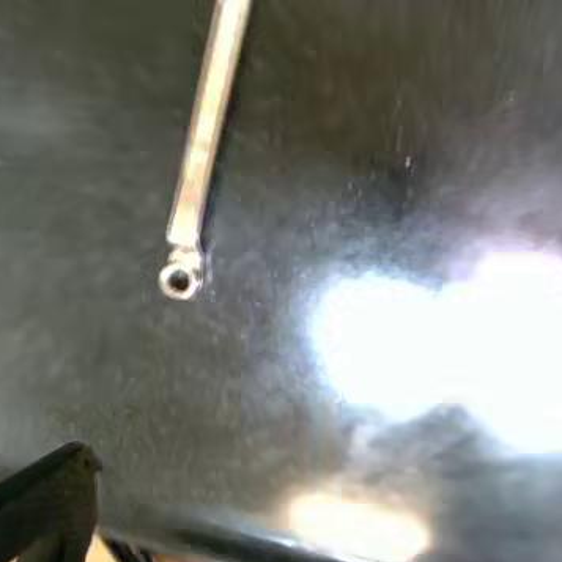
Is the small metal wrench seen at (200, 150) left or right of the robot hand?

left

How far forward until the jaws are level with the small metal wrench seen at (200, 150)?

0.168 m

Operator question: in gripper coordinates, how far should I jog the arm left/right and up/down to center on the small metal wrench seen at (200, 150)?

left: 0.072 m, then up: 0.024 m

